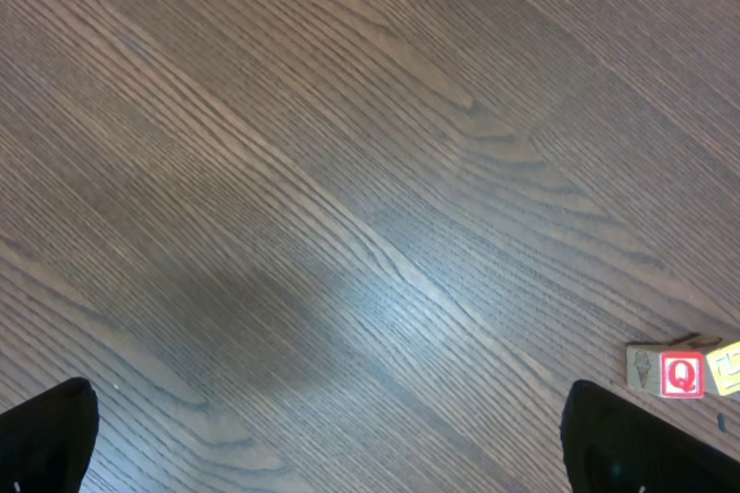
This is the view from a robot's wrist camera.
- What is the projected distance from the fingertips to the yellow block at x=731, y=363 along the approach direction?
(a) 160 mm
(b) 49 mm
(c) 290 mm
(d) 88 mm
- (a) 160 mm
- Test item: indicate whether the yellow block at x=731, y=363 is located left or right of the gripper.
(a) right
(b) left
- (a) right
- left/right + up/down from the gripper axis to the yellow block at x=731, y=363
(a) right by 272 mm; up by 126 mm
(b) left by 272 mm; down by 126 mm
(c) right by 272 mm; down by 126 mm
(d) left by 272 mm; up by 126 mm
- (c) right by 272 mm; down by 126 mm
